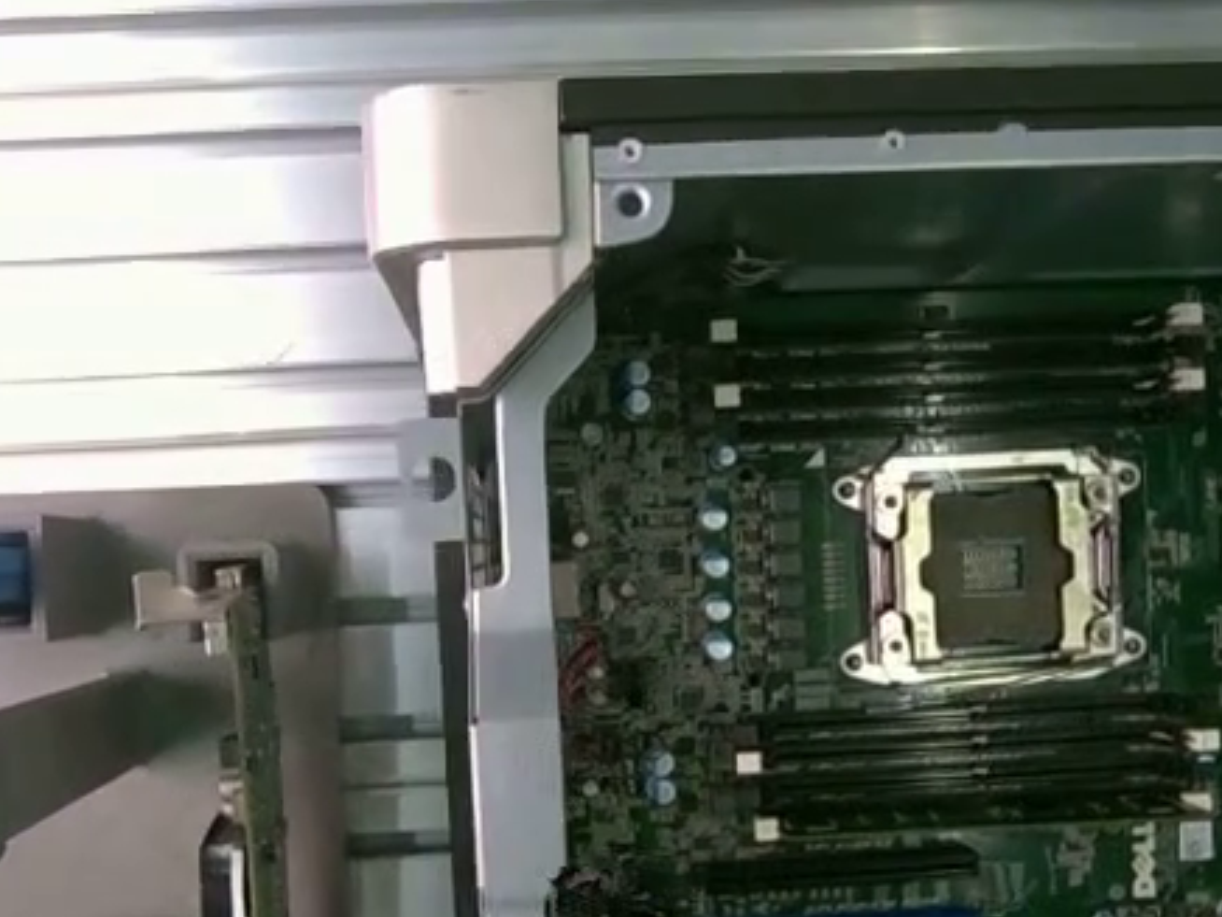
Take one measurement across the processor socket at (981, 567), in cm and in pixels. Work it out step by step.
True size ≈ 8.2 cm
Edges: (871, 573), (1120, 561)
Size in pixels = sqrt((1120 - 871)^2 + (573 - 561)^2) = 249 px
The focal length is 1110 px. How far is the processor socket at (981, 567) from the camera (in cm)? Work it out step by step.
Distance from the camera = focal length * true size / size in pixels = 1110 * 8.2 / 249 = 36.6 cm
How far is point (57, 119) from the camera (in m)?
0.363
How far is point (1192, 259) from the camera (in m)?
0.332
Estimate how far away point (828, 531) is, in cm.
35.7
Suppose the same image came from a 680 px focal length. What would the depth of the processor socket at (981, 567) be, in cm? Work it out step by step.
Distance from the camera = focal length * true size / size in pixels = 680 * 8.2 / 249 = 22.4 cm
